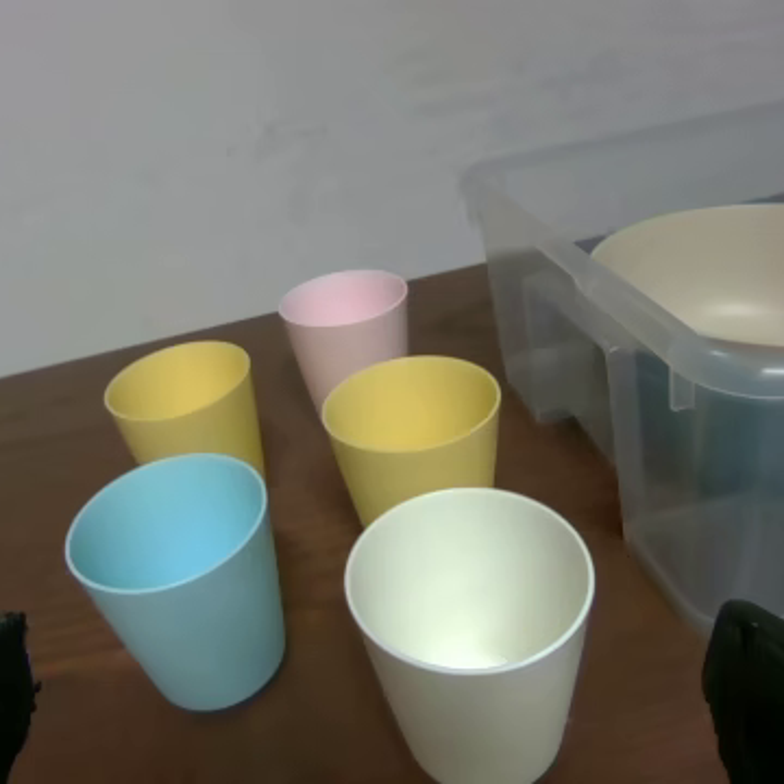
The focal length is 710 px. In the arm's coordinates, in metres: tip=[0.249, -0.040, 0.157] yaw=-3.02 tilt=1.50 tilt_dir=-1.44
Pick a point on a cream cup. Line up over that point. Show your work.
Cream cup: at (469, 632)
Spot straight below the gripper: below the image
Offset right in the image ≈ 0.027 m
Offset up in the image ≈ 0.129 m
Image right, in the arm's axes = (cos(yaw), sin(yaw)) = (cos(-3.02), sin(-3.02)) = (-0.993, -0.121)
Image up, in the arm's axes = (-sin(yaw), cos(yaw)) = (0.121, -0.993)
Move = offset right · image right + offset up · image up = 0.027 · (-0.993, -0.121) + 0.129 · (0.121, -0.993) = (-0.011, -0.131) m
New position = tip + move = (0.249, -0.040) + (-0.011, -0.131) = (0.238, -0.171) m
Length of the move = √((-0.011)² + (-0.131)²) = 0.131 m
Lined up to begin with (within 0.02 m)? 0.131 ≥ 0.02, so no
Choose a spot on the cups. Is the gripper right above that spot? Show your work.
Cups: at (471, 693)
Spot straight below the gripper: below the image
Offset right in the image ≈ 0.021 m
Offset up in the image ≈ 0.063 m
Image right, in the arm's axes = (cos(yaw), sin(yaw)) = (cos(-3.02), sin(-3.02)) = (-0.993, -0.121)
Image up, in the arm's axes = (-sin(yaw), cos(yaw)) = (0.121, -0.993)
Move = offset right · image right + offset up · image up = 0.021 · (-0.993, -0.121) + 0.063 · (0.121, -0.993) = (-0.013, -0.065) m
New position = tip + move = (0.249, -0.040) + (-0.013, -0.065) = (0.236, -0.105) m
Length of the move = √((-0.013)² + (-0.065)²) = 0.066 m
Lined up (within 0.02 m)? 0.066 ≥ 0.02, so no
